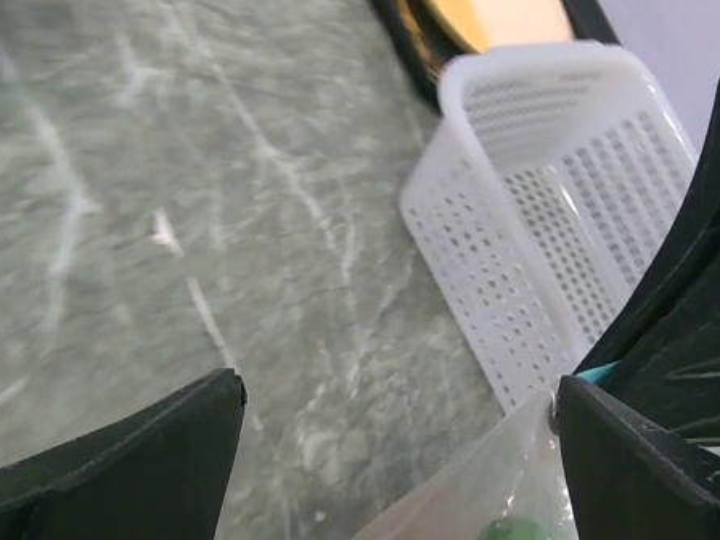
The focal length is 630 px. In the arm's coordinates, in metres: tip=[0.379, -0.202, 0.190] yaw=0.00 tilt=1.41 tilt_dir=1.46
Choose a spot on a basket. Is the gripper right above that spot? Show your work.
Basket: at (542, 196)
Spot straight below the gripper: (167, 502)
Error right in the image ≈ 0.242 m
Error up in the image ≈ 0.276 m
Image right, in the arm's axes = (cos(yaw), sin(yaw)) = (cos(0.00), sin(0.00)) = (1.000, 0.000)
Image up, in the arm's axes = (-sin(yaw), cos(yaw)) = (0.000, 1.000)
Move = error right * image right + error up * image up = 0.242 * (1.000, 0.000) + 0.276 * (0.000, 1.000) = (0.242, 0.276) m
New position = tip + move = (0.379, -0.202) + (0.242, 0.276) = (0.621, 0.074) m
Length of the move = sqrt(0.242^2 + 0.276^2) = 0.367 m
Lined up (within 0.02 m)? 0.367 >= 0.02, so no
